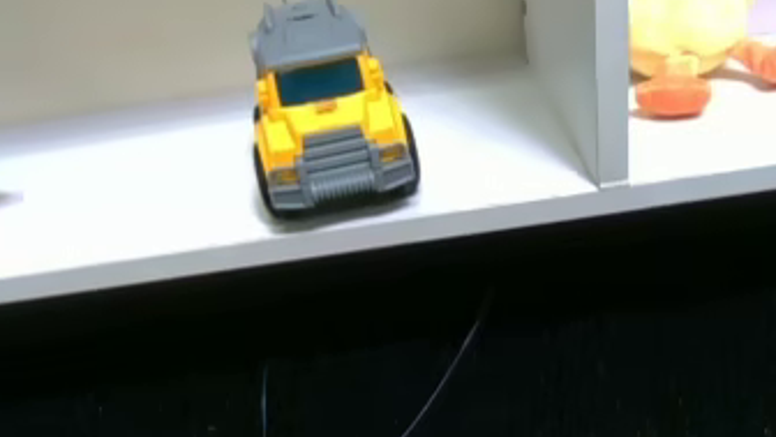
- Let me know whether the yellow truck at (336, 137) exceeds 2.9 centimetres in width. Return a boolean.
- true
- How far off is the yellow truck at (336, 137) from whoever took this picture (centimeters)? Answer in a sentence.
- The scene depth at the yellow truck at (336, 137) is 28.5 centimetres.
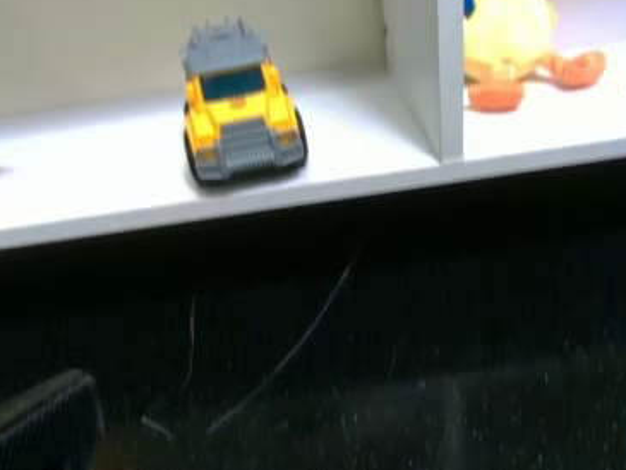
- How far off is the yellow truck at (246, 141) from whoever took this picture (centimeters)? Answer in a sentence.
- The scene depth at the yellow truck at (246, 141) is 28.5 centimetres.
